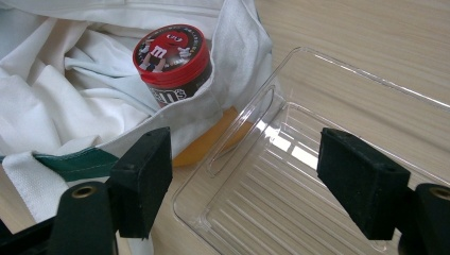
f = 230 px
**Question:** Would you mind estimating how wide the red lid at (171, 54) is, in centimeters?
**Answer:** 5.8 centimeters.

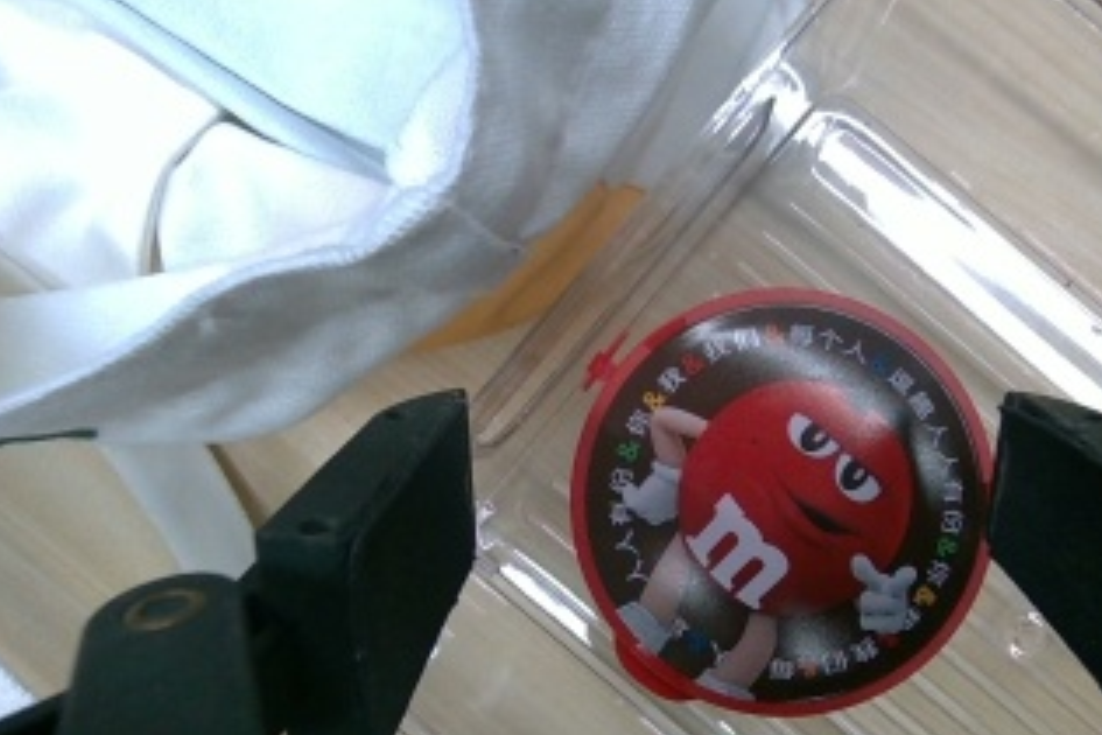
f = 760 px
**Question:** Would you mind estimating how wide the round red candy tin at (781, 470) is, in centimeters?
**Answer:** 5.7 centimeters.

